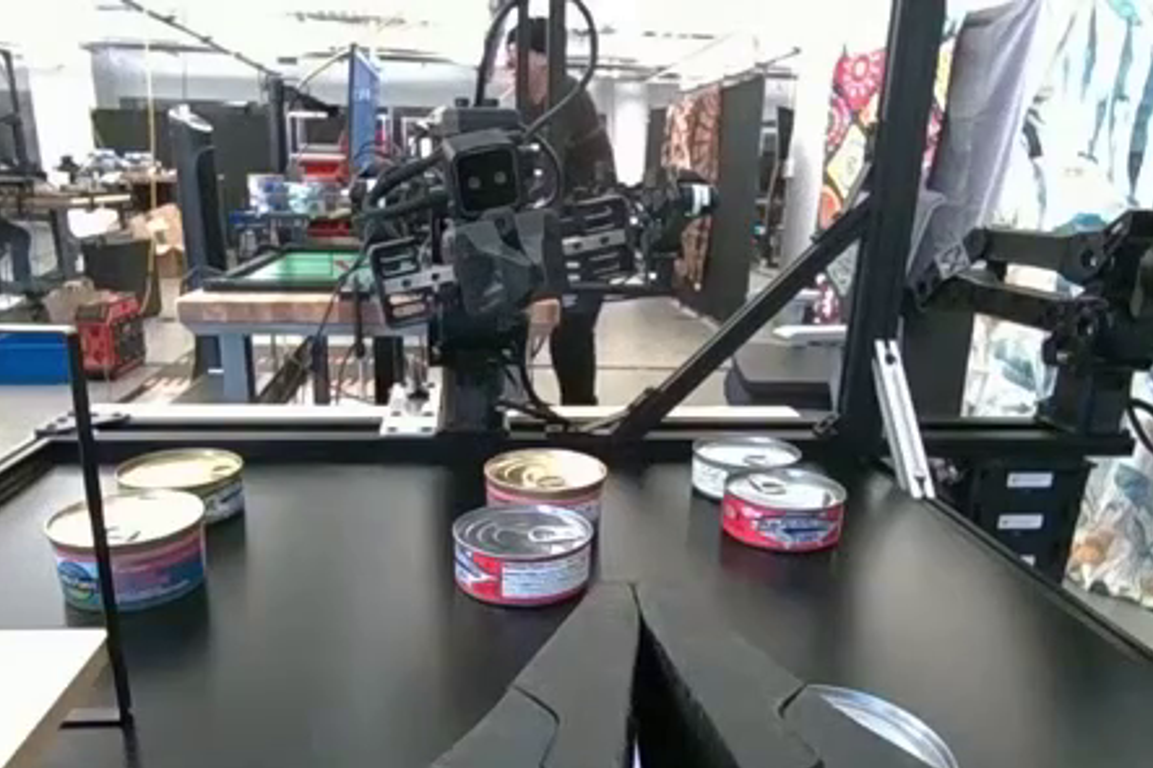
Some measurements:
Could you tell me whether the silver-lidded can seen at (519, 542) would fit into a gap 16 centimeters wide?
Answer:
yes
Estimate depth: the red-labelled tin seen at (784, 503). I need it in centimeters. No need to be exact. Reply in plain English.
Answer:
The camera sees the red-labelled tin seen at (784, 503) at a depth of 60 centimeters.
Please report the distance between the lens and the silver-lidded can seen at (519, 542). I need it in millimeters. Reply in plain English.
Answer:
The range from the camera to the silver-lidded can seen at (519, 542) is 532 millimeters.
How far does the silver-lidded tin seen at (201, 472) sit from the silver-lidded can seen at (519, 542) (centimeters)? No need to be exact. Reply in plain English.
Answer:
The vector from the silver-lidded can seen at (519, 542) to the silver-lidded tin seen at (201, 472) has a length of 25 centimeters.
